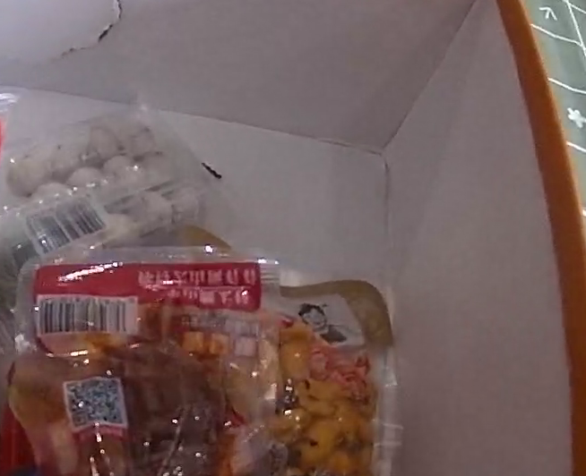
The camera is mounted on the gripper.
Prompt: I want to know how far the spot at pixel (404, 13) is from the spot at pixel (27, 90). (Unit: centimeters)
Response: 15.4

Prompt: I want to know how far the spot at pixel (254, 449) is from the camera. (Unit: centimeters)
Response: 13.9

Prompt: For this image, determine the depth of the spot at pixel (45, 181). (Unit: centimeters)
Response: 21.1

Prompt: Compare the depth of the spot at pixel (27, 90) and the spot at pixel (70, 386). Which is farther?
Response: spot at pixel (27, 90)

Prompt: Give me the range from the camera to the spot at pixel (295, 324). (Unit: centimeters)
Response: 20.0

